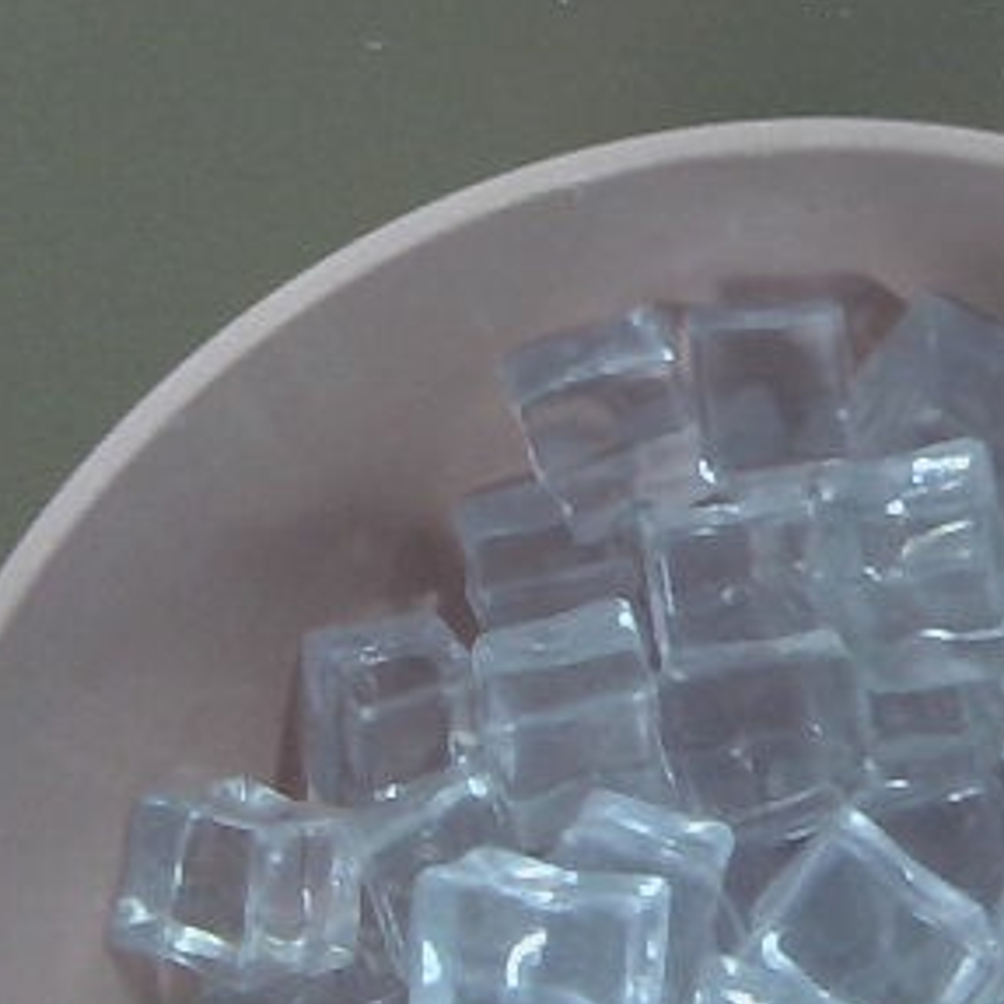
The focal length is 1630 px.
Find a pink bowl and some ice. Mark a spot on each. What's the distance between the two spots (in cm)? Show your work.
Pink bowl: pixel (274, 491), depth: about 19.7 cm
Ice: pixel (536, 974), depth: about 17.3 cm
Offset across the image: about 6.0 cm
Depth offset = 19.7 - 17.3 = 2.4 cm
Distance = sqrt(offset across the image^2 + depth offset^2) = sqrt(6.0^2 + 2.4^2) = 6.5 cm
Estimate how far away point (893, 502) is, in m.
0.20
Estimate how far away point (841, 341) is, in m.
0.21
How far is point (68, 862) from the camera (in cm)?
19.3
